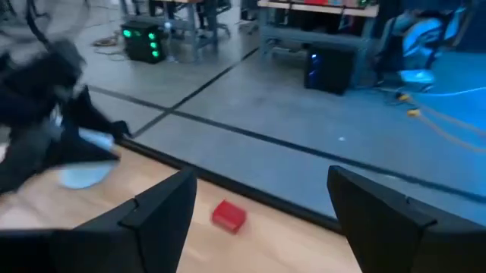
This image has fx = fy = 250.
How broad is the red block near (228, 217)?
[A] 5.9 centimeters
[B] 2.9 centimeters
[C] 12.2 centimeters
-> [A] 5.9 centimeters
